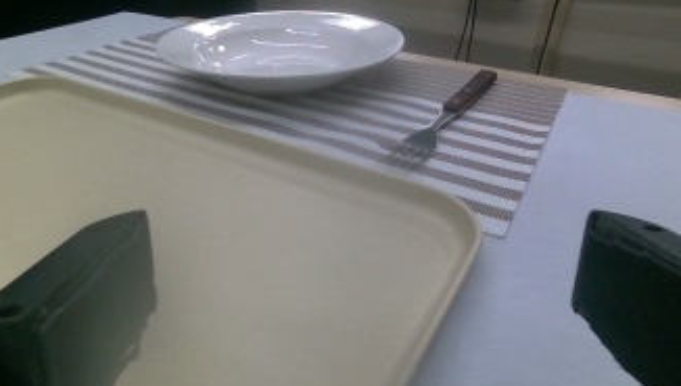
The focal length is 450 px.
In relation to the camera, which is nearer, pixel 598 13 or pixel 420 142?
pixel 420 142

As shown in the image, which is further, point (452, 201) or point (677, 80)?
point (677, 80)

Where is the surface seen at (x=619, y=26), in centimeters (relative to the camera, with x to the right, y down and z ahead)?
(76.7, -46.1, 128.3)

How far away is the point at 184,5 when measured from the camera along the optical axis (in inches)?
42.61

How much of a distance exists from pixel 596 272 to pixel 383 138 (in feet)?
0.756

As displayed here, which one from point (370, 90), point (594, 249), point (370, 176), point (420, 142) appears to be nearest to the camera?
point (594, 249)

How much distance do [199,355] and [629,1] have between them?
1.483 metres

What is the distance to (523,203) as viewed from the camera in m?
0.247

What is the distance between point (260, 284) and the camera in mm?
186

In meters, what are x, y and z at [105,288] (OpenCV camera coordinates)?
(-0.037, 0.015, 0.069)

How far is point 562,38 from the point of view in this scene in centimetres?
135.9

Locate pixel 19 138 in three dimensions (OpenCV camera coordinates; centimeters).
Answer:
(-21.4, -3.6, 29.1)

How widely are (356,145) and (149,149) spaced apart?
13.2 cm

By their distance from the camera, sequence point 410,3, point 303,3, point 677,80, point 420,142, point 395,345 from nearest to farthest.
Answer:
point 395,345 < point 420,142 < point 677,80 < point 410,3 < point 303,3

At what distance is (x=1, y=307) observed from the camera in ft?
0.184

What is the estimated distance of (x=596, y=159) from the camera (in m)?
0.292

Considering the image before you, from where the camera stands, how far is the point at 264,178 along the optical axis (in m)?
0.256

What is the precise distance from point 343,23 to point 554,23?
113.7cm

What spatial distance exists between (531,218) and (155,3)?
3.330ft

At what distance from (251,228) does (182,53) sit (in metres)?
0.233

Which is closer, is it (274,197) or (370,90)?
(274,197)

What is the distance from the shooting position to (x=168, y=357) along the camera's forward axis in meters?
0.154

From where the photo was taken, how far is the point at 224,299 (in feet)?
0.585
